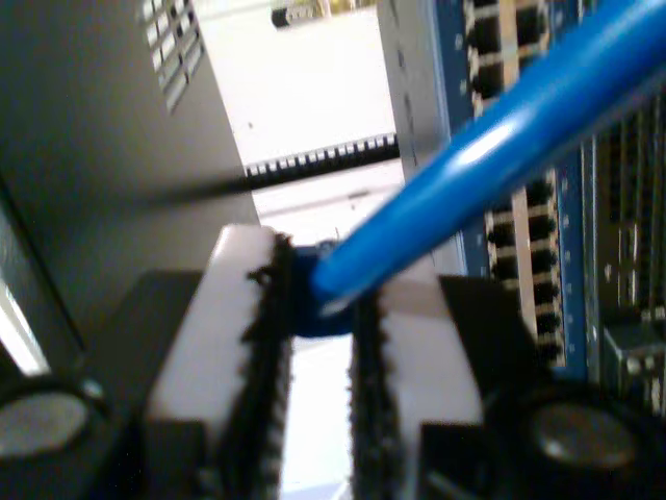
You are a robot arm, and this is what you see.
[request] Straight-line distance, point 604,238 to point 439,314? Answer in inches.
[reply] 6.6
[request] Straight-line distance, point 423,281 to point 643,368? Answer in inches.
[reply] 7.2
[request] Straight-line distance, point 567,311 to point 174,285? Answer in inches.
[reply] 7.9
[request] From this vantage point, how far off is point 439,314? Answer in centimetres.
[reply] 8.1
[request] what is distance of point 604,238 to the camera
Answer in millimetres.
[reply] 227
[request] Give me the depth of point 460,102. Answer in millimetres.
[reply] 214
